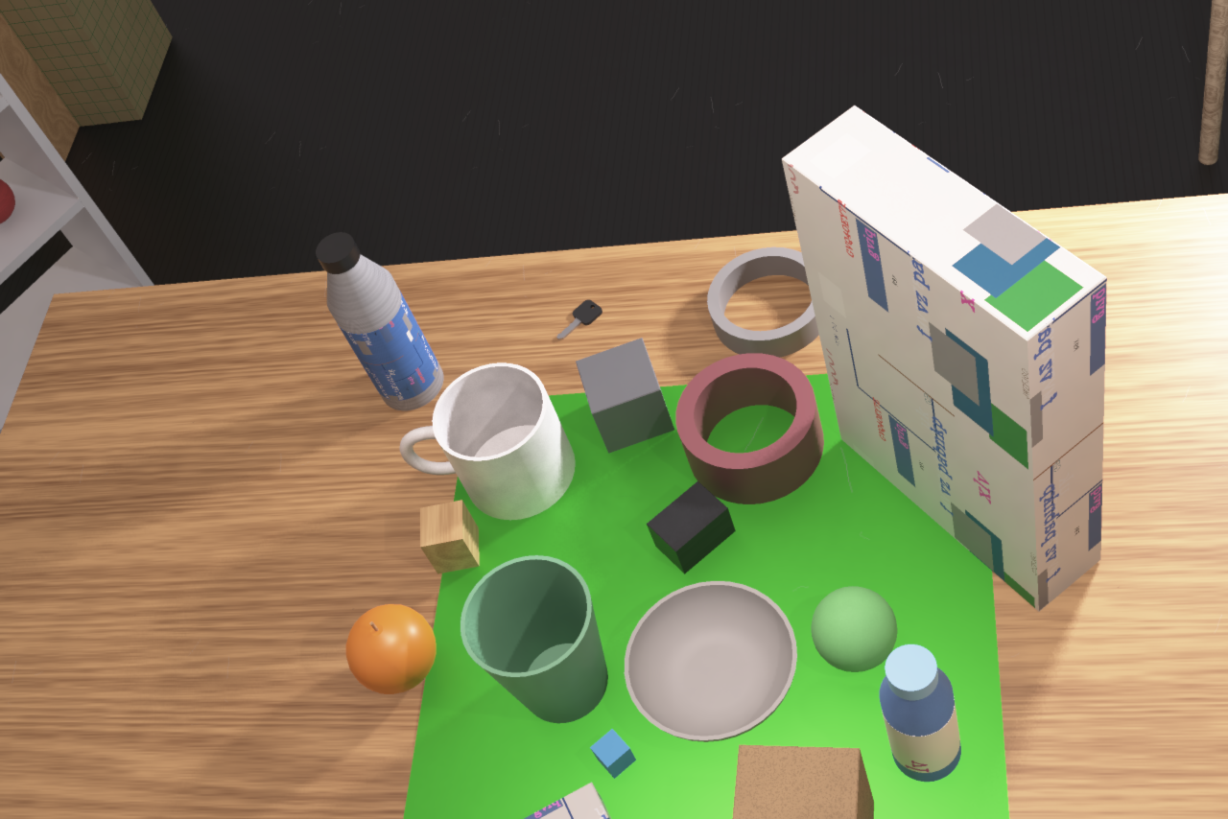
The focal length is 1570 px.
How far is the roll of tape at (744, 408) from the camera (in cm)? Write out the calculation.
Actual span ≈ 11.4 cm
Endpoints: (731, 356), (768, 502)
Span in the image = √((768 − 731)² + (502 − 356)²) = 151 px
Distance = focal length × actual span / span in the image = 1570 × 11.4 / 151 = 118.5 cm
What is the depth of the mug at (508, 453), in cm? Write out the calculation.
Actual span ≈ 11.8 cm
Endpoints: (442, 393), (559, 498)
Span in the image = √((559 − 442)² + (498 − 393)²) = 157 px
Distance = focal length × actual span / span in the image = 1570 × 11.8 / 157 = 118.0 cm
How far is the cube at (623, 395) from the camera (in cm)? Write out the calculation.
Actual span ≈ 7.4 cm
Endpoints: (608, 350), (640, 441)
Span in the image = √((640 − 608)² + (441 − 350)²) = 96 px
Distance = focal length × actual span / span in the image = 1570 × 7.4 / 96 = 121.0 cm
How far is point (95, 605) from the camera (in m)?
1.245
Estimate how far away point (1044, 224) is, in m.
1.243
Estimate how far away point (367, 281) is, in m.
1.182
